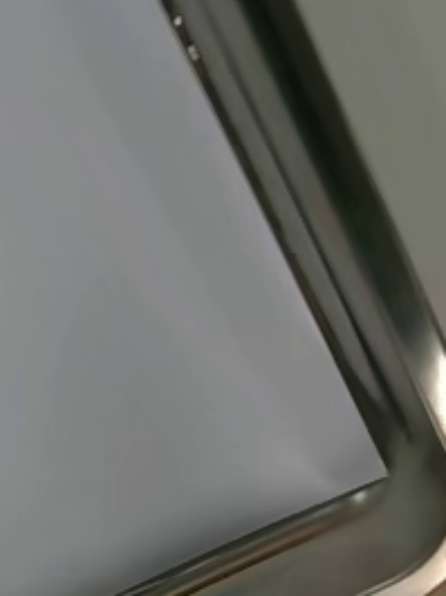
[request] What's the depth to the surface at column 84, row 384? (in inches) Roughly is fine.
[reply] 9
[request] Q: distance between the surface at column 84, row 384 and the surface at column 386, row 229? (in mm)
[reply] 91
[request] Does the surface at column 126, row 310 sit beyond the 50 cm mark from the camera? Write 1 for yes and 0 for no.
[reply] 0
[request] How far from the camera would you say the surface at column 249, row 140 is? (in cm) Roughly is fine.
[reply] 22
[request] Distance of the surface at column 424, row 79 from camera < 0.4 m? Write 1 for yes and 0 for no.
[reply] 1
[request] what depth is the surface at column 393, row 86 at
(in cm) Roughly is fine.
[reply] 23
